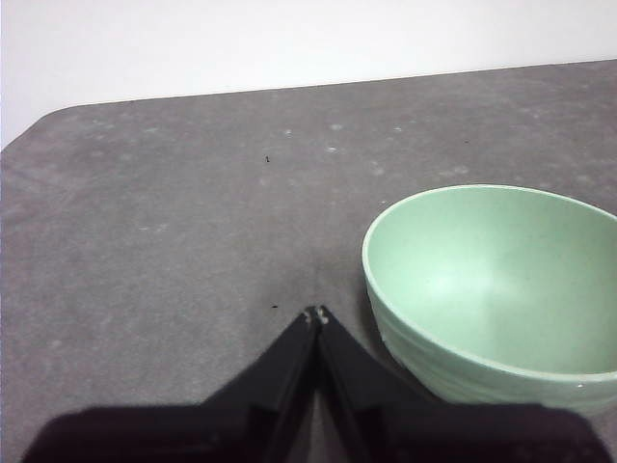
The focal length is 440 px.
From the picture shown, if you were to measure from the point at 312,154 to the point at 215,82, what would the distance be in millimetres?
319

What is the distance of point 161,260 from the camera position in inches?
14.29

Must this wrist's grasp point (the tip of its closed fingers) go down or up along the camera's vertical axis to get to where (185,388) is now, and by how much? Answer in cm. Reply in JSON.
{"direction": "down", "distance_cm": 6.2}

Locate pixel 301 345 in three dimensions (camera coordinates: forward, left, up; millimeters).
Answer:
(103, 3, -27)

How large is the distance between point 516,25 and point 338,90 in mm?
323

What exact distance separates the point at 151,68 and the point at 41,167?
10.76 inches

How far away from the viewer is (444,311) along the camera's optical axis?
0.944 feet

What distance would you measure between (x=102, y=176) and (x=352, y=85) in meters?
0.438

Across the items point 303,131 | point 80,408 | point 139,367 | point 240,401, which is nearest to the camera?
point 240,401

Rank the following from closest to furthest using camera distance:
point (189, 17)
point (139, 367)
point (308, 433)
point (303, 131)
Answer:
point (308, 433) < point (139, 367) < point (303, 131) < point (189, 17)

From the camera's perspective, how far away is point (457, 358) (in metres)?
0.175

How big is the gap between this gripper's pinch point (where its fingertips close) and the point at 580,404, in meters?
0.118

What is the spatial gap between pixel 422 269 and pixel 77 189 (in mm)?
386

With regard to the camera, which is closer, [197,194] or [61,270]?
[61,270]

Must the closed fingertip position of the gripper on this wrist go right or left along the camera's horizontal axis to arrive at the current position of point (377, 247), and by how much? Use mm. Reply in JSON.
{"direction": "right", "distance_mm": 34}

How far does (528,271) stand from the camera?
11.13 inches

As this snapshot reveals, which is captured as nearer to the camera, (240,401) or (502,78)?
(240,401)

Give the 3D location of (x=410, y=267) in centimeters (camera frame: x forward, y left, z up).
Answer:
(28.3, -6.1, -2.3)

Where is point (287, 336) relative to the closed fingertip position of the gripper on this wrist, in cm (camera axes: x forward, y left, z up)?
(-1.4, 0.8, 0.4)

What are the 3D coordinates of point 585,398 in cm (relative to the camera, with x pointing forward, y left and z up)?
(16.7, -10.3, -6.3)

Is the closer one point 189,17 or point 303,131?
point 303,131

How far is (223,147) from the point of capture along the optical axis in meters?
0.557

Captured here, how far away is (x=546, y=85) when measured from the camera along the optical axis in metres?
0.691

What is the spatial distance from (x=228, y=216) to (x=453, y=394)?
0.908 feet

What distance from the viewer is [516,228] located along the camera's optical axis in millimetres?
283

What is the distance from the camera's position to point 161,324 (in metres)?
0.303

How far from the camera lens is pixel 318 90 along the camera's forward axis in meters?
0.743
